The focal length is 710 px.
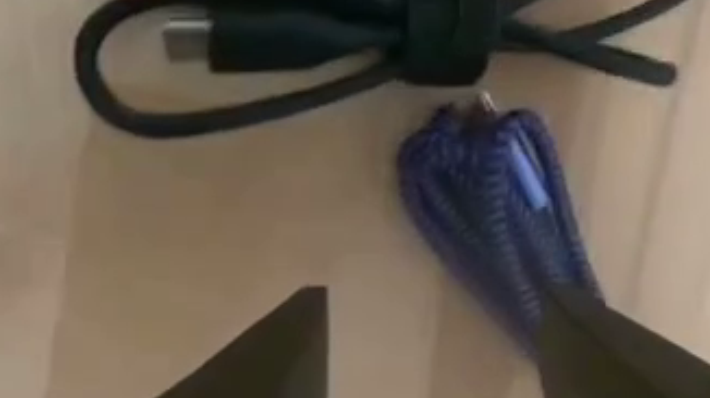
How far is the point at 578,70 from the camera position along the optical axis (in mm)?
144

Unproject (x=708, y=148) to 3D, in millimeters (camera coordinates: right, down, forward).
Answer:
(80, -11, 157)

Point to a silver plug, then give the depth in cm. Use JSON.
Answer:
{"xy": [358, 16], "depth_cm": 11.3}

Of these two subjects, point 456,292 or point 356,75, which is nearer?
point 356,75

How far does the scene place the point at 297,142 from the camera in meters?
0.130

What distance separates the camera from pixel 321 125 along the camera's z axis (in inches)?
5.17

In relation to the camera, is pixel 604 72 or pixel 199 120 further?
pixel 604 72

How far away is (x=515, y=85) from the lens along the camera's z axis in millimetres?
141

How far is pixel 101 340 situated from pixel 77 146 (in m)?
0.035

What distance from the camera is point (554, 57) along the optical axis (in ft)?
0.465

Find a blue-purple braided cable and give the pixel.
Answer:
(493, 201)

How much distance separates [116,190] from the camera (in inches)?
4.85

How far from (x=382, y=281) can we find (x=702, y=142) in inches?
3.15

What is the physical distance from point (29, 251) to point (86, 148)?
0.065 feet

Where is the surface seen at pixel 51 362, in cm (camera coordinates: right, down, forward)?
(-5.3, 2.9, 12.5)

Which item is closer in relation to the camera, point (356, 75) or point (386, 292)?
point (356, 75)

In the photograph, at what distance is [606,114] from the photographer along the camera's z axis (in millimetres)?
148

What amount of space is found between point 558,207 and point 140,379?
83 millimetres

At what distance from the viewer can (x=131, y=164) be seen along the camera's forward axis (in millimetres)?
123
